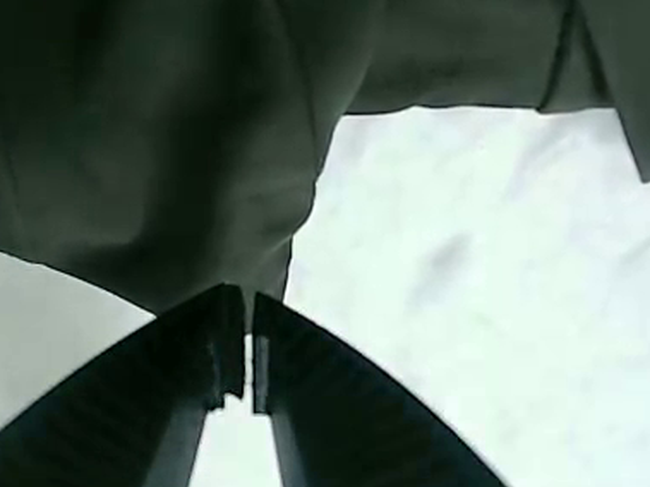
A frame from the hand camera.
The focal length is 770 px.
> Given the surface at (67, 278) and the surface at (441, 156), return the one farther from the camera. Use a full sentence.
Comparing the surface at (67, 278) with the surface at (441, 156), the object at greater depth is the surface at (67, 278).
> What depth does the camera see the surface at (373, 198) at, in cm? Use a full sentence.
The estimated depth of the surface at (373, 198) from the camera is 16.9 cm.
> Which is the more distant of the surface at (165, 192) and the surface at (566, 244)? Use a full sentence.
Checking the surface at (165, 192) against the surface at (566, 244), the farther from the camera turns out to be the surface at (566, 244).
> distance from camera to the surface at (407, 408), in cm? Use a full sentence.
The surface at (407, 408) lies at roughly 10.6 cm from the camera.
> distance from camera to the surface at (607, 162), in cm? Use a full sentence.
The surface at (607, 162) sits 15.8 cm from the camera.
